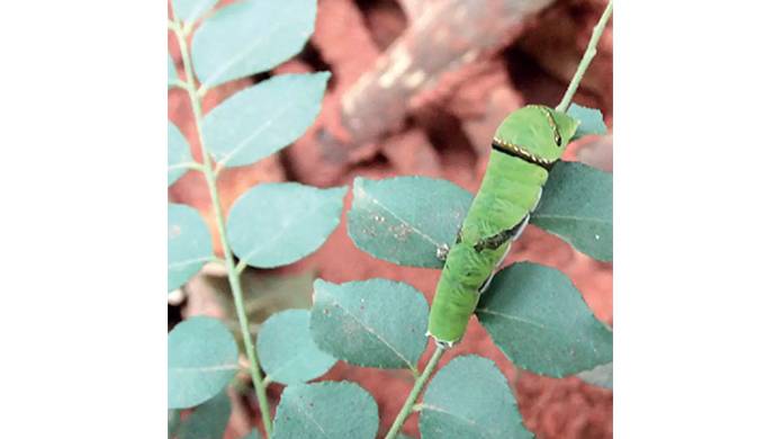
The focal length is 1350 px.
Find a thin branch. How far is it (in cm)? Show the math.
Pixel: (223, 235)
Edge pixels: (176, 23), (270, 435)
Span in the image = √((270 - 176)² + (435 - 23)²) = 423 px
True span ≈ 7.6 cm
Distance = focal length · true span / span in the image = 1350 · 7.6 / 423 = 24.3 cm
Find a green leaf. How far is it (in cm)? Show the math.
Pixel: (543, 322)
Edge pixels: (491, 286), (603, 363)
Span in the image = √((603 - 491)² + (363 - 286)²) = 136 px
True span ≈ 2.1 cm
Distance = focal length · true span / span in the image = 1350 · 2.1 / 136 = 20.8 cm
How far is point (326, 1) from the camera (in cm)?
23.9
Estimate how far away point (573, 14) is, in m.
0.217
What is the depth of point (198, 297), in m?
0.245
